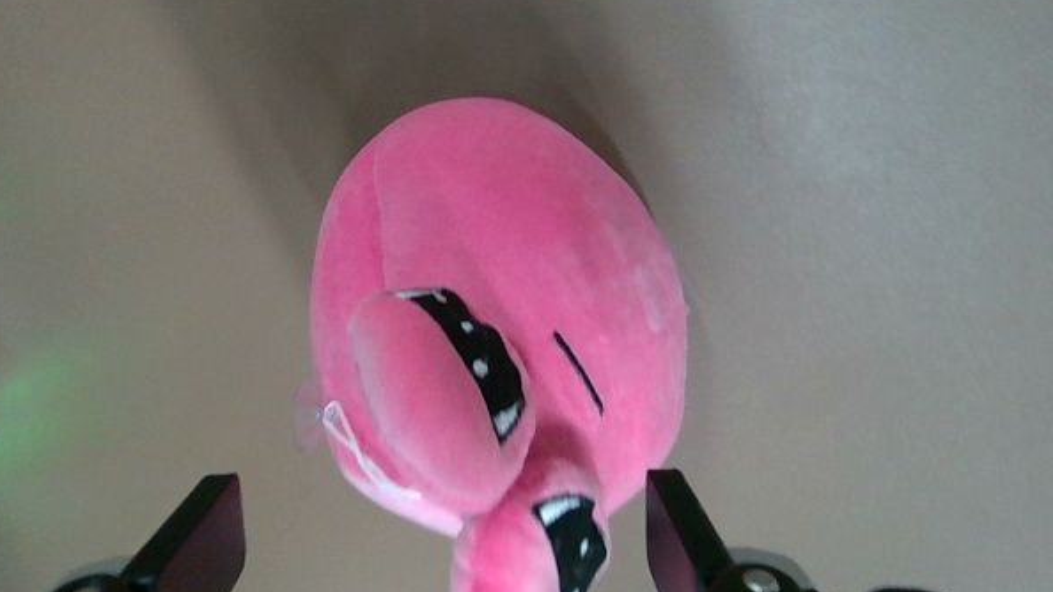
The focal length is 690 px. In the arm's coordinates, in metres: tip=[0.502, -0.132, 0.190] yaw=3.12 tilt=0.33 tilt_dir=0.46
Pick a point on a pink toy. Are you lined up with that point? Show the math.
Pink toy: pixel (499, 311)
Where the gripper would land: (447, 479)
Error right in the image ≈ -0.004 m
Error up in the image ≈ 0.019 m
Image right, in the arm's axes = (cos(yaw), sin(yaw)) = (cos(3.12), sin(3.12)) = (-1.000, 0.022)
Image up, in the arm's axes = (-sin(yaw), cos(yaw)) = (-0.022, -1.000)
Move = error right × image right + error up × image up = -0.004 × (-1.000, 0.022) + 0.019 × (-0.022, -1.000) = (0.004, -0.019) m
New position = tip + move = (0.502, -0.132) + (0.004, -0.019) = (0.506, -0.151) m
Distance to move = √(0.004² + (-0.019)²) = 0.019 m
Lined up (within 0.02 m)? 0.019 < 0.02, so yes
